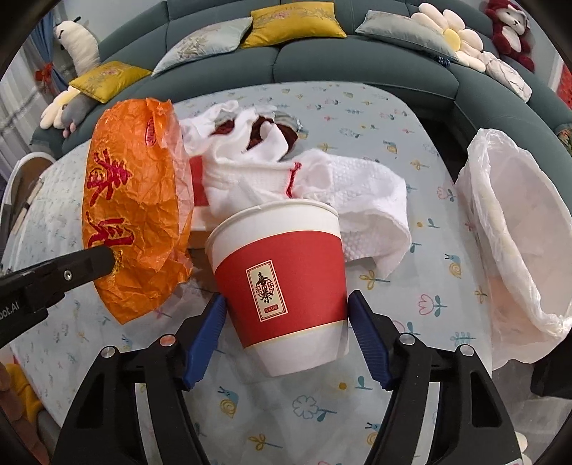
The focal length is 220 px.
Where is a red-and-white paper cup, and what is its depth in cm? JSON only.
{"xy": [277, 255], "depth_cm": 10.6}
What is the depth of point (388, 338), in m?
0.074
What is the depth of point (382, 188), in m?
0.153
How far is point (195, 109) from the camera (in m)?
0.302
